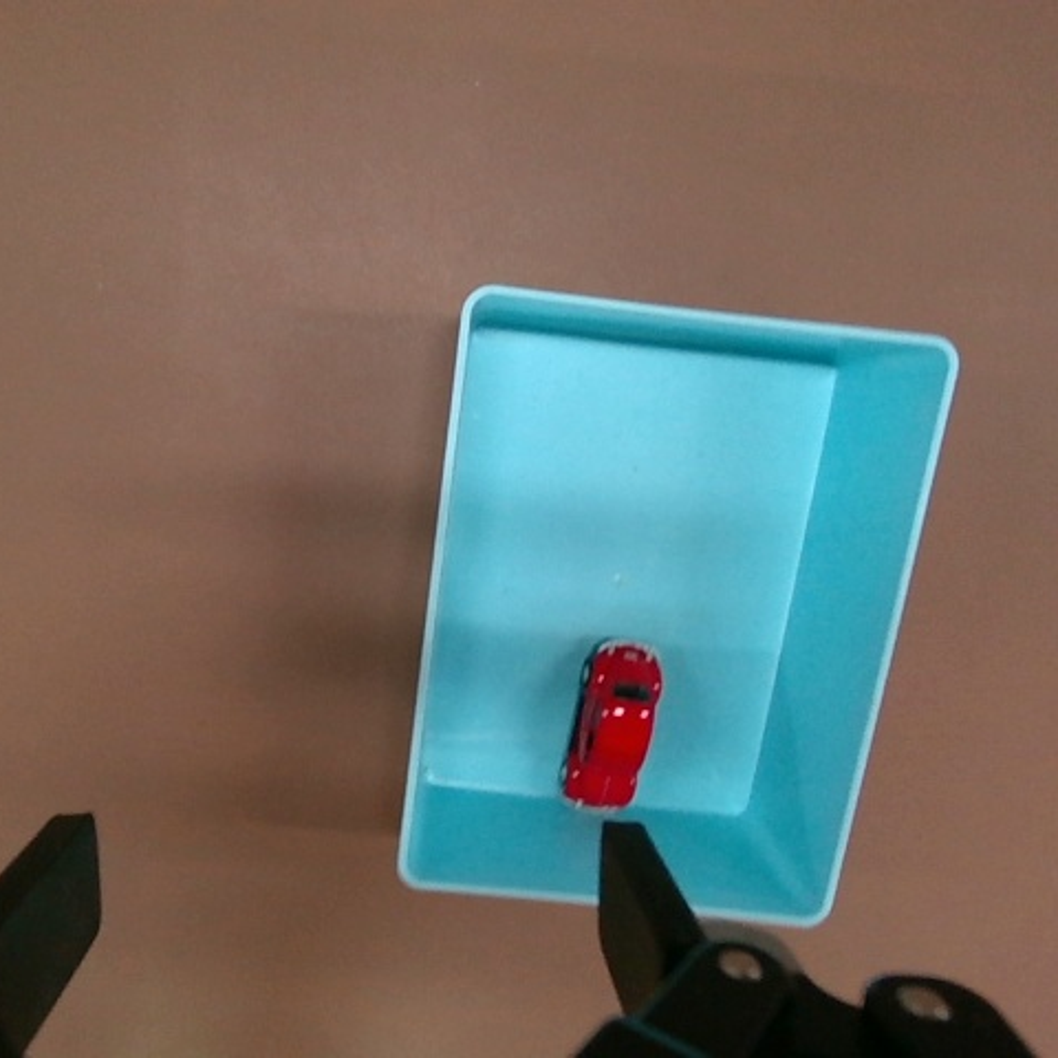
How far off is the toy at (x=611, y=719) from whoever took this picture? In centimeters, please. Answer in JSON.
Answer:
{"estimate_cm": 49.7}
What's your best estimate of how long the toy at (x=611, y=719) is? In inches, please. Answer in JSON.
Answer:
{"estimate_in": 4.0}
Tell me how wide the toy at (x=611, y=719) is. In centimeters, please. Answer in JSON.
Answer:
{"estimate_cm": 4.8}
